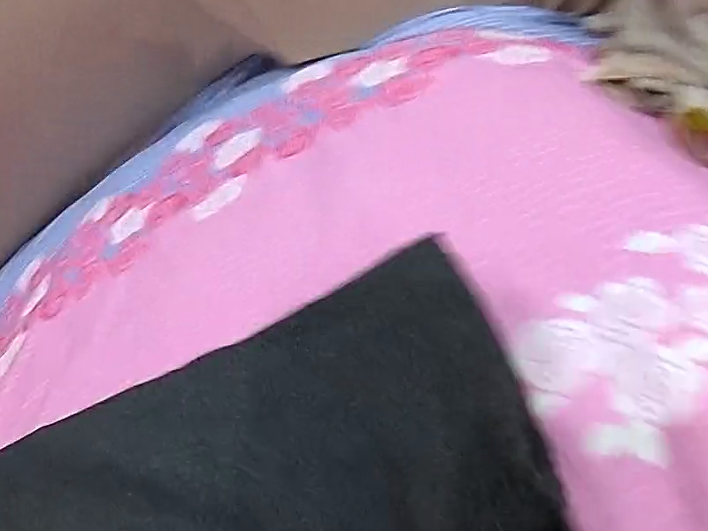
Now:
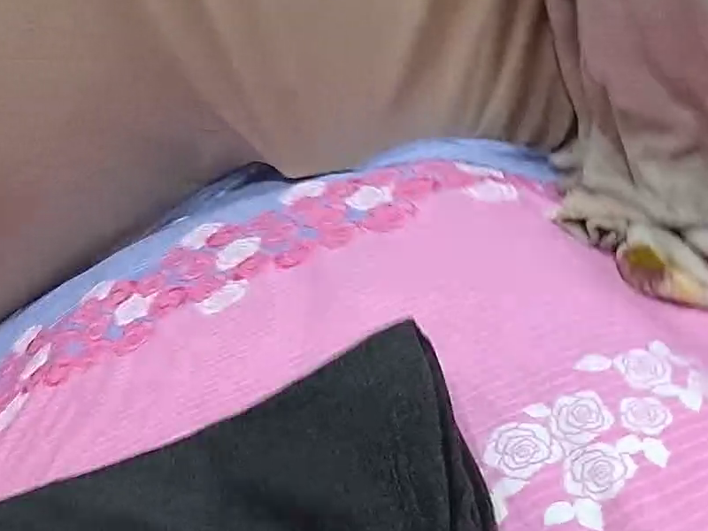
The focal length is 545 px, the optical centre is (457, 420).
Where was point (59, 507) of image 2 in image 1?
[50, 455]
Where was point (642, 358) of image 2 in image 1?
[707, 237]
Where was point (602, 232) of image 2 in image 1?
[649, 93]
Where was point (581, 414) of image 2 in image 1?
[635, 307]
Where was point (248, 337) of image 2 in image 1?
[243, 239]
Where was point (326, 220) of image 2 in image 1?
[332, 101]
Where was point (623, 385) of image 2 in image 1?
[686, 270]
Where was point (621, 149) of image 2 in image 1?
[665, 5]
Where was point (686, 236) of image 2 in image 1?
out of view
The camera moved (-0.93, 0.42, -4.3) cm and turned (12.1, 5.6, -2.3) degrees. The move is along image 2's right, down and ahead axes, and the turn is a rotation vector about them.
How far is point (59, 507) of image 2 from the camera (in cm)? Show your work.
Same point in image 1: (50, 455)
Lens distortion: too large to triangulate
Depth ≈ 21.8 cm
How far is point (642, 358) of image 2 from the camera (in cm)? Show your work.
Same point in image 1: (707, 237)
Lens distortion: too large to triangulate
Depth ≈ 22.3 cm
